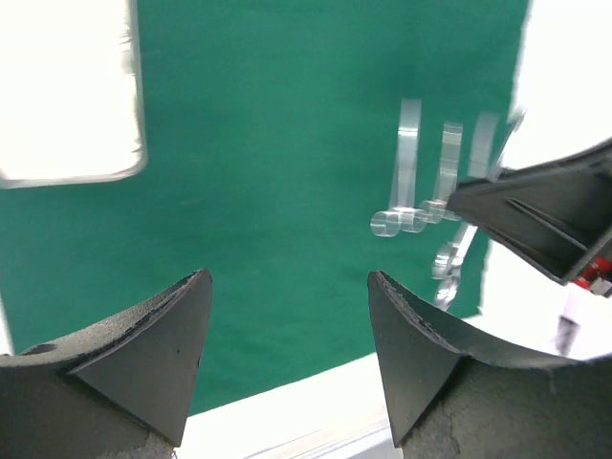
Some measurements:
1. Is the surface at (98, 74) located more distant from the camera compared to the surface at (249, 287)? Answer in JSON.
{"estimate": false}
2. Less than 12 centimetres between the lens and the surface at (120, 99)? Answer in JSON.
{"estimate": false}
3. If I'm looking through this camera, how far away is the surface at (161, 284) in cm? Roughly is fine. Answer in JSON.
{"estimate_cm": 34}
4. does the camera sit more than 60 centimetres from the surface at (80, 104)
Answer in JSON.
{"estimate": false}
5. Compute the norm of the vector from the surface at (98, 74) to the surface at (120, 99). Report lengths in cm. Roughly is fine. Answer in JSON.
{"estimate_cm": 2}
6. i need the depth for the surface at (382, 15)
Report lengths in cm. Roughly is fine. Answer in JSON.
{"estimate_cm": 37}
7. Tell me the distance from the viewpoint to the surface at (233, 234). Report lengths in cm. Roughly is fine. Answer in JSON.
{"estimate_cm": 36}
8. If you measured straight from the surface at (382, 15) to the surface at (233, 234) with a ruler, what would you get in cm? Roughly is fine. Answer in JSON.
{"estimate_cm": 26}
